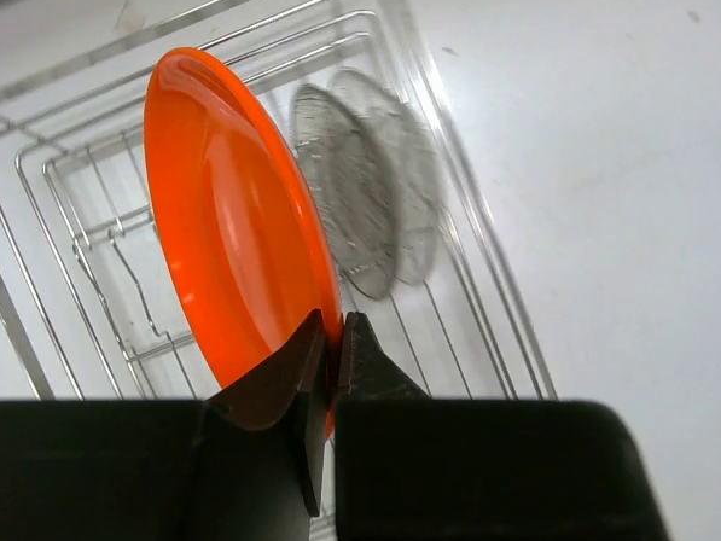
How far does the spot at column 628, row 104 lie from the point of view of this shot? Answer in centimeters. 39.7 centimeters
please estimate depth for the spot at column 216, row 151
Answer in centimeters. 19.7 centimeters
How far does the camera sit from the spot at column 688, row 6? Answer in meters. 0.391 meters
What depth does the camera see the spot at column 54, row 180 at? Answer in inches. 15.4 inches
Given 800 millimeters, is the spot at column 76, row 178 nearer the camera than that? yep
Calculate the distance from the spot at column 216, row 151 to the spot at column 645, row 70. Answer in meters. 0.377 meters
